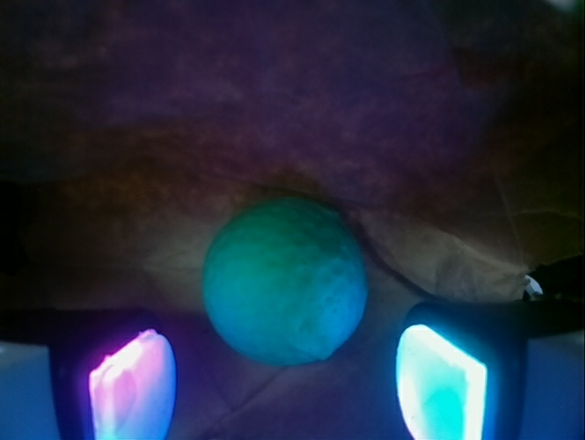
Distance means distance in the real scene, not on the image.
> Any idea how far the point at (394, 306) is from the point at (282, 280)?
4.2 cm
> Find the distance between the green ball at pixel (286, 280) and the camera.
6.5 cm
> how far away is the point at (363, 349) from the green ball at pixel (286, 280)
3.6 cm
